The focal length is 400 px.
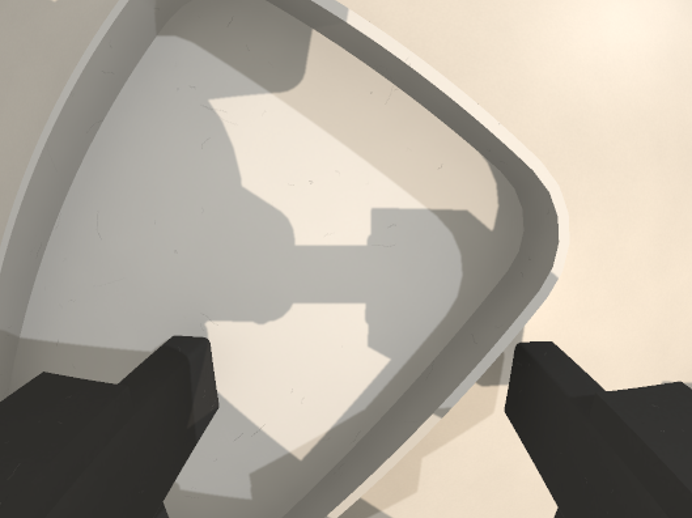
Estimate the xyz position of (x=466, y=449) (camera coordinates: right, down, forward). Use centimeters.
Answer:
(3.8, 6.0, 11.1)

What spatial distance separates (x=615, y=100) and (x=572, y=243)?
0.045m

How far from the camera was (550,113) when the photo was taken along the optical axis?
0.298ft

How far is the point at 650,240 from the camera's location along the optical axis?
0.317ft

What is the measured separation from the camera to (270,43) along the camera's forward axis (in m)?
0.087

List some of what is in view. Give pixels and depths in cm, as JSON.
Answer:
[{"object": "tray", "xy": [270, 249], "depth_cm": 9.7}]

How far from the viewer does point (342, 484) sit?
0.319 ft

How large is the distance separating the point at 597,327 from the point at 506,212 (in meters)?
0.049

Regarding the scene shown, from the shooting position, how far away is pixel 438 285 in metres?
0.098

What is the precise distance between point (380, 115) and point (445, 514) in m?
0.131

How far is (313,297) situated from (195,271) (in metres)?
0.032

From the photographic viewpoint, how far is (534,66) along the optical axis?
0.290ft

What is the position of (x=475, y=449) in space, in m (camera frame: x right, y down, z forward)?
(0.041, 0.060, 0.111)

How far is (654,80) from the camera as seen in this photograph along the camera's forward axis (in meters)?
0.087

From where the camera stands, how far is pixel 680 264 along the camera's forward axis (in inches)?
3.85
